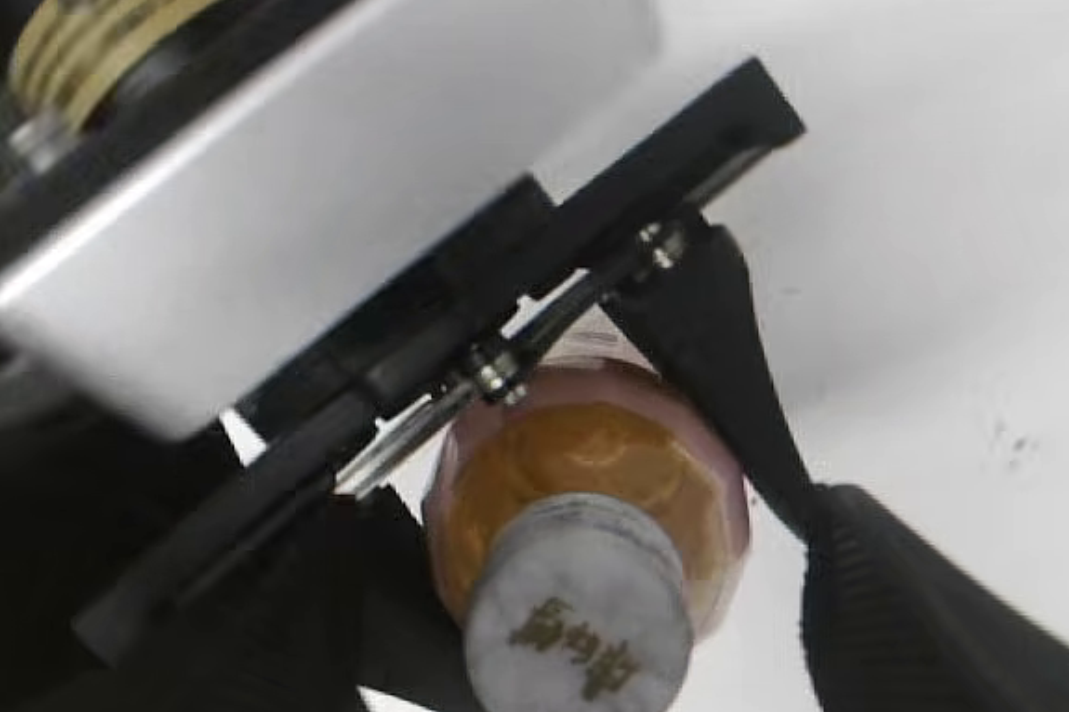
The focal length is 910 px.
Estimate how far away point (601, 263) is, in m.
0.160
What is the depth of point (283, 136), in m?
0.079
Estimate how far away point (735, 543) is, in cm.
16.4
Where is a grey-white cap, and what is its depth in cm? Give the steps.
Position in the image: (579, 629)
Opposite edges: (467, 624), (690, 624)
Apparent size = 690 − 467 = 223 px
Physical size ≈ 2.8 cm
Distance from the camera = focal length × physical size ÷ apparent size = 910 × 2.8 ÷ 223 = 11.4 cm
